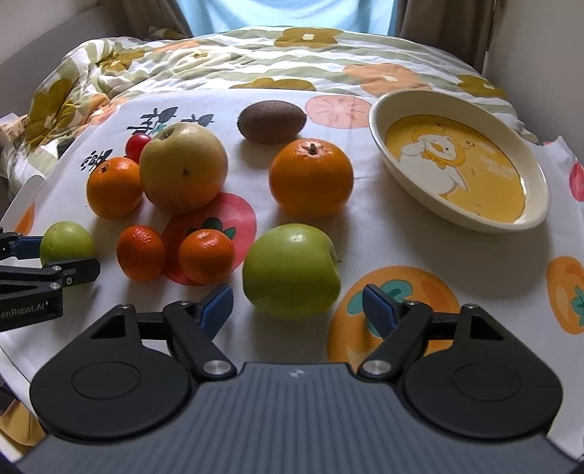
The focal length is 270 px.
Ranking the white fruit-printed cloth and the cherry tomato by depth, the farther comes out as the cherry tomato.
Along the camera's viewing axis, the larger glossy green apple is 11.9 cm out.
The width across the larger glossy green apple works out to 4.6 cm.
